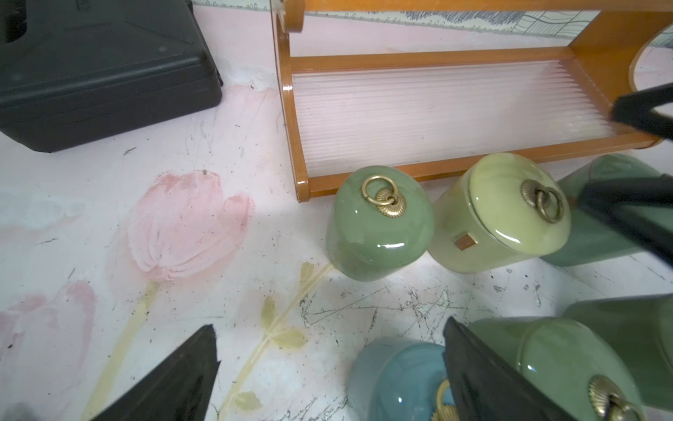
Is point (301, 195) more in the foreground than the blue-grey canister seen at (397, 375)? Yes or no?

No.

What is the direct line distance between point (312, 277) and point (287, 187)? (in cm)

Approximately 9.3cm.

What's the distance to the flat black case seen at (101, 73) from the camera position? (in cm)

Somewhere near 21.0cm.

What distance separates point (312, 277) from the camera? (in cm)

22.1cm.

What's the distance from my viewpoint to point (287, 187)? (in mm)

It's roughly 254mm from the lens.

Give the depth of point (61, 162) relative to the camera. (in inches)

Around 9.3in.

